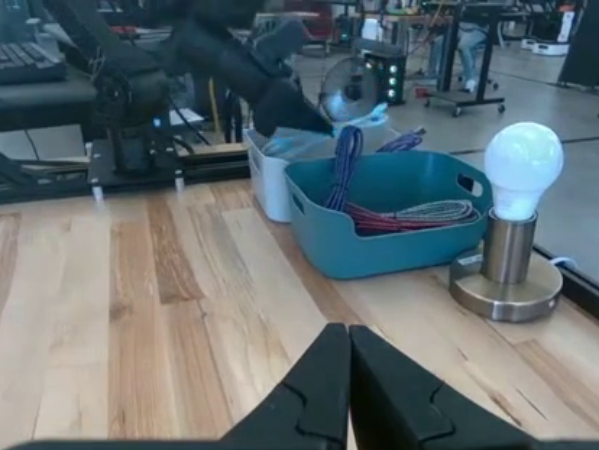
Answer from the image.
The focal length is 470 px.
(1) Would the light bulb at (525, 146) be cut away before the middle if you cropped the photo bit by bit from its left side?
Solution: no
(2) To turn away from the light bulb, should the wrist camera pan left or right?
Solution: left
